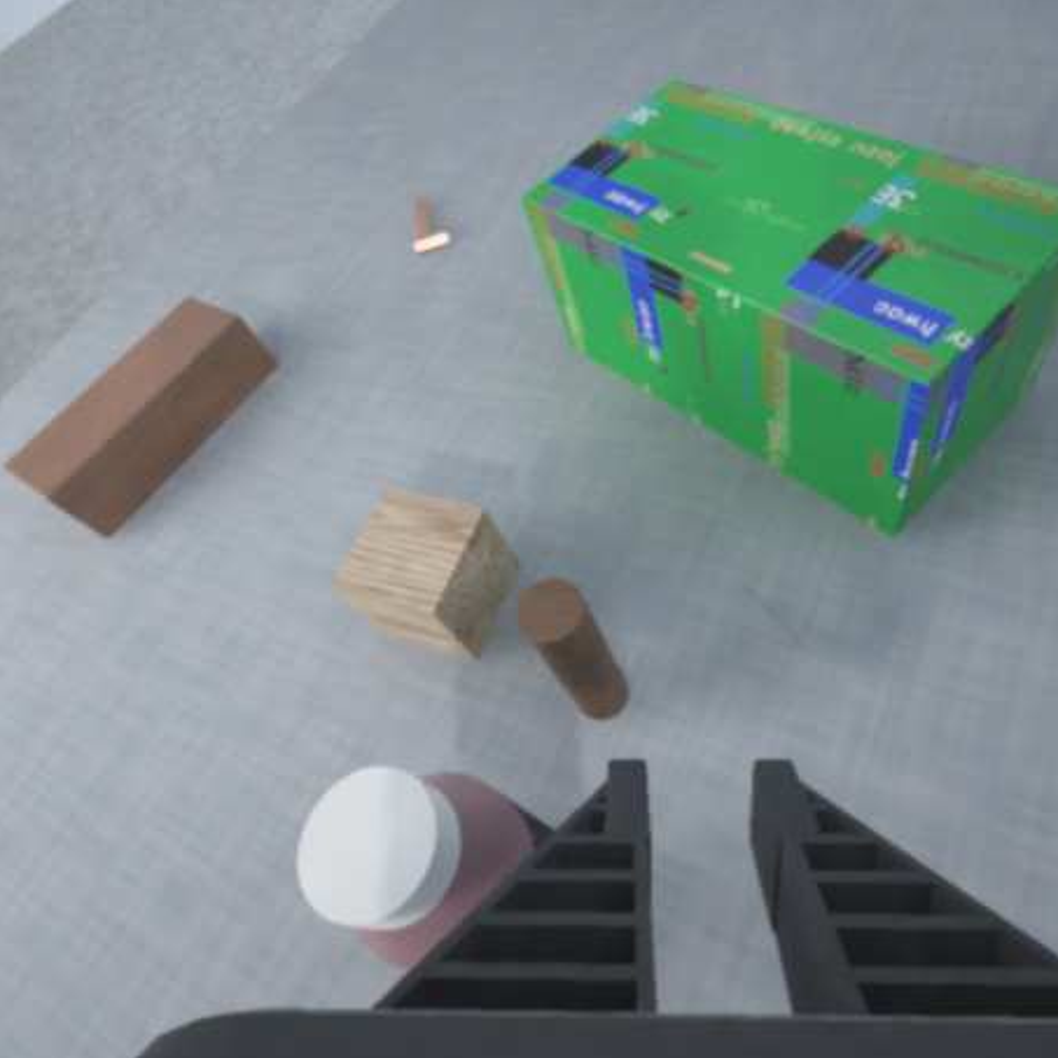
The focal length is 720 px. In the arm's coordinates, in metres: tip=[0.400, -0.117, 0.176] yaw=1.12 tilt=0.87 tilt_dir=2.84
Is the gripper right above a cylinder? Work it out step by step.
Cylinder: pixel (573, 648)
Where the gripper would land if lowered straight down: (732, 874)
Offset right in the image ≈ -0.037 m
Offset up in the image ≈ 0.053 m
Image right, in the arm's axes = (cos(yaw), sin(yaw)) = (cos(1.12), sin(1.12)) = (0.436, 0.900)
Image up, in the arm's axes = (-sin(yaw), cos(yaw)) = (-0.900, 0.436)
Move = offset right × image right + offset up × image up = -0.037 × (0.436, 0.900) + 0.053 × (-0.900, 0.436) = (-0.064, -0.010) m
New position = tip + move = (0.400, -0.117) + (-0.064, -0.010) = (0.336, -0.127) m
Length of the move = √((-0.064)² + (-0.010)²) = 0.065 m
Lined up (within 0.02 m)? 0.065 ≥ 0.02, so no
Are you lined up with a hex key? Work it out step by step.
Hex key: pixel (423, 230)
Where the gripper would land if lowered straight down: (732, 874)
Offset right in the image ≈ -0.149 m
Offset up in the image ≈ 0.358 m
Image right, in the arm's axes = (cos(yaw), sin(yaw)) = (cos(1.12), sin(1.12)) = (0.436, 0.900)
Image up, in the arm's axes = (-sin(yaw), cos(yaw)) = (-0.900, 0.436)
Move = offset right × image right + offset up × image up = -0.149 × (0.436, 0.900) + 0.358 × (-0.900, 0.436) = (-0.387, 0.022) m
New position = tip + move = (0.400, -0.117) + (-0.387, 0.022) = (0.013, -0.095) m
Length of the move = √((-0.387)² + 0.022²) = 0.388 m
Lined up (within 0.02 m)? 0.388 ≥ 0.02, so no
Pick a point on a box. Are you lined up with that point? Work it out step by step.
Box: pixel (811, 288)
Where the gripper would land if lowered straight down: (732, 874)
Offset right in the image ≈ 0.045 m
Offset up in the image ≈ 0.161 m
Image right, in the arm's axes = (cos(yaw), sin(yaw)) = (cos(1.12), sin(1.12)) = (0.436, 0.900)
Image up, in the arm's axes = (-sin(yaw), cos(yaw)) = (-0.900, 0.436)
Move = offset right × image right + offset up × image up = 0.045 × (0.436, 0.900) + 0.161 × (-0.900, 0.436) = (-0.125, 0.111) m
New position = tip + move = (0.400, -0.117) + (-0.125, 0.111) = (0.275, -0.006) m
Length of the move = √((-0.125)² + 0.111²) = 0.167 m
Lined up (within 0.02 m)? 0.167 ≥ 0.02, so no
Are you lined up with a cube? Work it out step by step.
Cube: pixel (430, 573)
Where the gripper would land if lowered straight down: (732, 874)
Offset right in the image ≈ -0.094 m
Offset up in the image ≈ 0.095 m
Image right, in the arm's axes = (cos(yaw), sin(yaw)) = (cos(1.12), sin(1.12)) = (0.436, 0.900)
Image up, in the arm's axes = (-sin(yaw), cos(yaw)) = (-0.900, 0.436)
Move = offset right × image right + offset up × image up = -0.094 × (0.436, 0.900) + 0.095 × (-0.900, 0.436) = (-0.126, -0.043) m
New position = tip + move = (0.400, -0.117) + (-0.126, -0.043) = (0.274, -0.160) m
Length of the move = √((-0.126)² + (-0.043)²) = 0.133 m
Lined up (within 0.02 m)? 0.133 ≥ 0.02, so no
